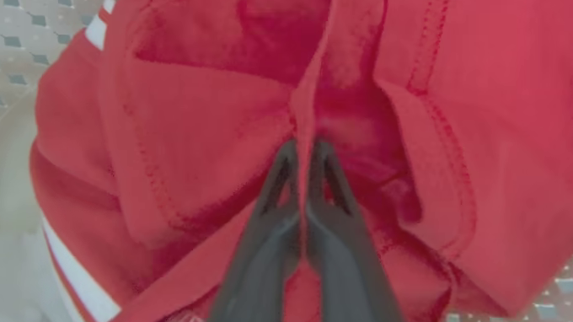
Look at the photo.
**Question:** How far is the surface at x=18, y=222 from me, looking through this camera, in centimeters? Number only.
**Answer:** 17.6

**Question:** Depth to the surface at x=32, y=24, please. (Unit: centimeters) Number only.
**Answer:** 16.2

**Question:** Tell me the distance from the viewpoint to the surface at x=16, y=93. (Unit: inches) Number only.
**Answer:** 7.0

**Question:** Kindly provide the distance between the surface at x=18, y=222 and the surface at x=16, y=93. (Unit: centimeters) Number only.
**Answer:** 5.5

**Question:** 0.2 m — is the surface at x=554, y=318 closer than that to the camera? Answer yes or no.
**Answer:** Yes

